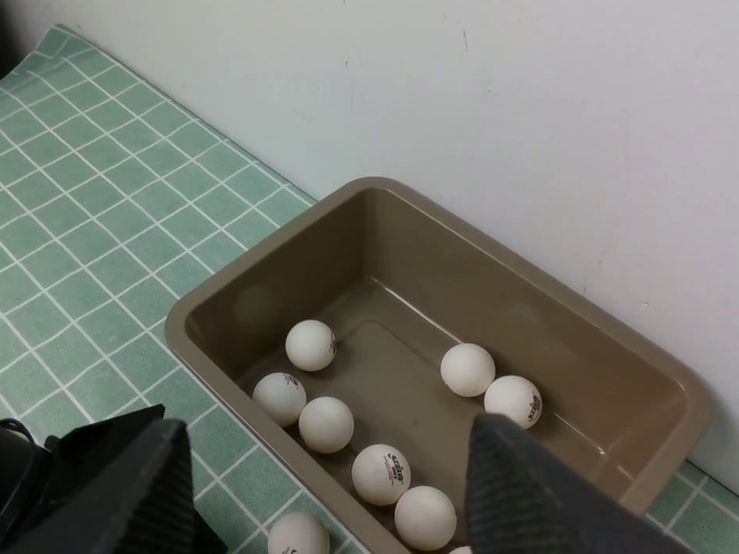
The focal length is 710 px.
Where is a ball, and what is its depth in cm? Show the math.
Location: (382, 470)
Opposite edges: (358, 453), (400, 495)
Size in the image = sqrt((400 - 358)^2 + (495 - 453)^2) = 59 px
True size: about 4.0 cm
Distance from the camera = focal length * true size / size in the image = 710 * 4.0 / 59 = 48.1 cm
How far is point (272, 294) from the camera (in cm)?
57.6
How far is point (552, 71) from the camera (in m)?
0.41
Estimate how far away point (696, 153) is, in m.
0.38
